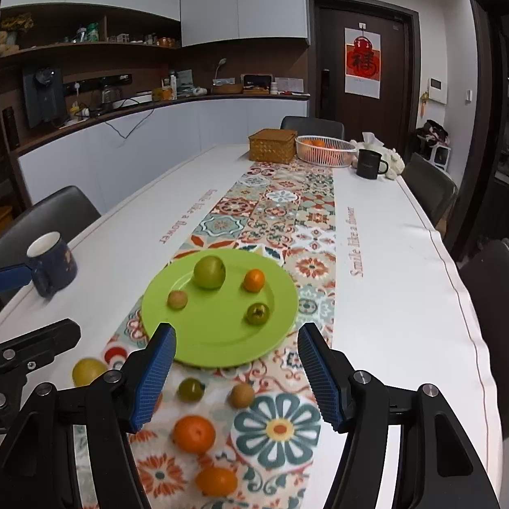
A person stands opposite the camera, facing it. Is 'reach left from the dark blue mug near (53,262)' the right advice for getting the dark green fruit near (257,313)? -> Yes
For an observer opposite the camera and looking at it, does the small green fruit near (190,389) appear to the left of the yellow-green fruit near (89,371)? -> Yes
Which piece, left or right, would the brown kiwi near (177,299) land in if the picture were sliced top to bottom at a point between the brown kiwi near (177,299) and the dark green fruit near (257,313)? -> Left
In a horizontally flipped copy of this photo, is the small green fruit near (190,389) to the left or right of the yellow-green fruit near (89,371)? -> Left
